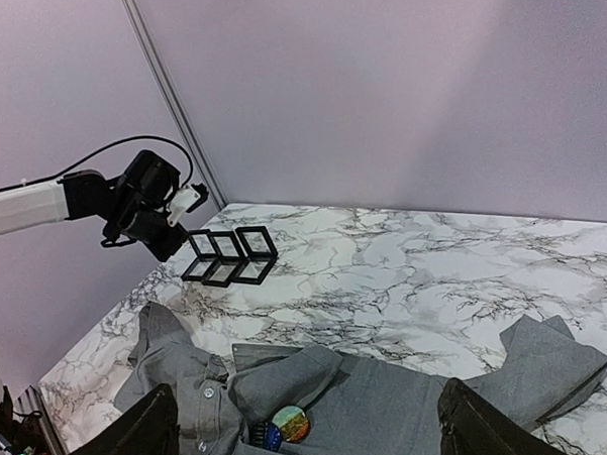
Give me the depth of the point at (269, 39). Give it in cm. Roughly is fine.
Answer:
58 cm
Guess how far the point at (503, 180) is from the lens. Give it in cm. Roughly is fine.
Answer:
50 cm
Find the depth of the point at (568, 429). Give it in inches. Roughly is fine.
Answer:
9 in
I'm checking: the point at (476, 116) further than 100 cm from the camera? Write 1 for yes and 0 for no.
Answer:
0
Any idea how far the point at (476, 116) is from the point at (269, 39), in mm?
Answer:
396 mm
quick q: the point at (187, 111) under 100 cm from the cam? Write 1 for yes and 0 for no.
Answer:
1
